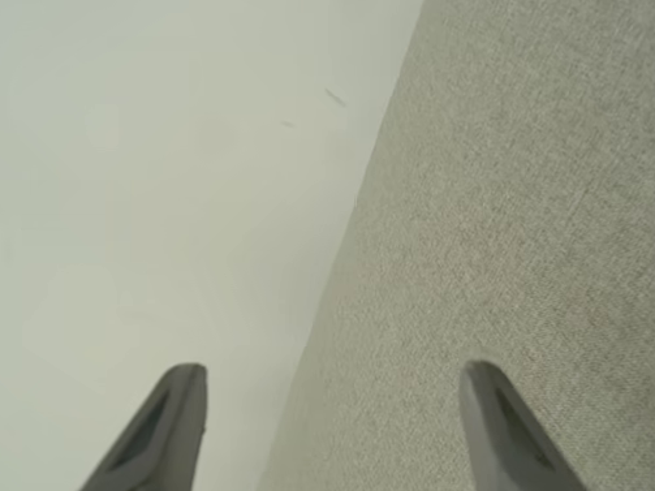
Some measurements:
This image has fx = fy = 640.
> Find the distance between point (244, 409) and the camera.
727 mm
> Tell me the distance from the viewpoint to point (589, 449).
159 mm
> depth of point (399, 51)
547 mm
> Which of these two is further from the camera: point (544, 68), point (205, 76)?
Point (205, 76)
